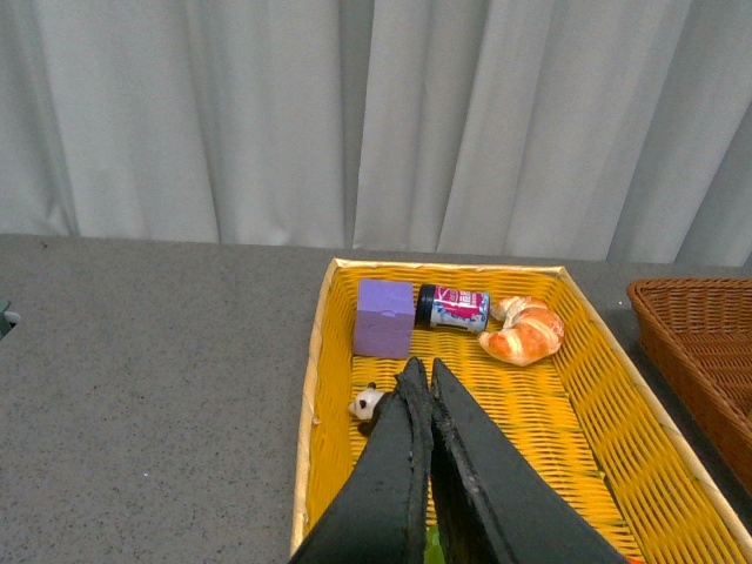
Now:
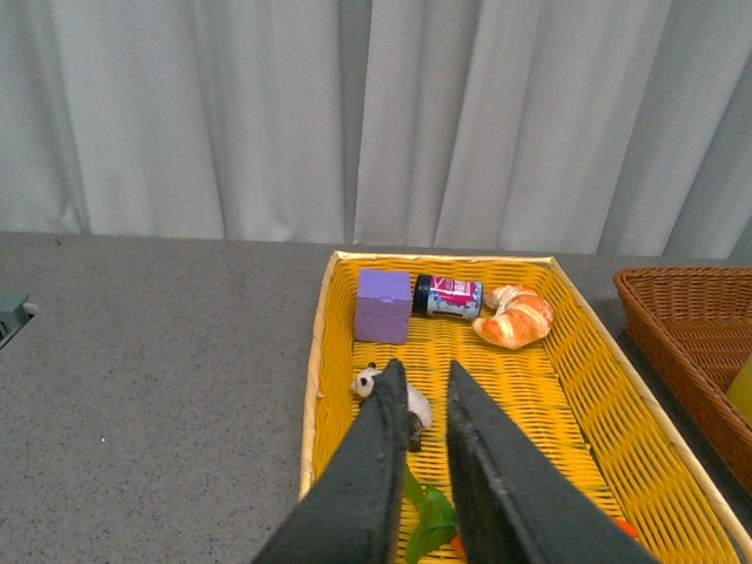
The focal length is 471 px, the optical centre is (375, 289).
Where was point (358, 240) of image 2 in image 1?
[359, 244]
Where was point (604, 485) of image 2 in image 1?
[620, 520]
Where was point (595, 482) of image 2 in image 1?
[610, 515]
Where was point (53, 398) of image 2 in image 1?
[31, 418]
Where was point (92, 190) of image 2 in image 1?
[80, 191]
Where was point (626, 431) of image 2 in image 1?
[644, 460]
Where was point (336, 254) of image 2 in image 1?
[335, 262]
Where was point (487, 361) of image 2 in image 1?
[493, 378]
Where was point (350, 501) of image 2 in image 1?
on the gripper
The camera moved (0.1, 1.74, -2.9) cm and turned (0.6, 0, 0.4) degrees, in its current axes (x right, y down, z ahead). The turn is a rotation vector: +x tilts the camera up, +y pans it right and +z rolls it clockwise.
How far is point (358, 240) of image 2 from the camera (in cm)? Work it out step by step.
Same point in image 1: (359, 244)
Lens distortion: small
With the camera's turn undone = (359, 244) rotated by (-0.6, 0, -0.4) degrees = (359, 249)
Parallax in y = 249 − 240 = 9 px, too small to triangulate
Depth ≈ 72.5 cm
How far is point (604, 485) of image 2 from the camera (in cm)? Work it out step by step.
Same point in image 1: (620, 520)
Lens distortion: small
With the camera's turn undone = (620, 520) rotated by (-0.6, 0, -0.4) degrees = (623, 524)
Parallax in y = 524 − 485 = 39 px
Pixels from centre = 524 − 289 = 235 px
Depth = (focal length × move down − pixels from centre × move ahead) ÷ parallax = (471 × 1.74 − 235 × (-2.9)) ÷ 39 = (819.54 − (-681.5)) ÷ 39 = 1501.04 ÷ 39 = 38.5 cm
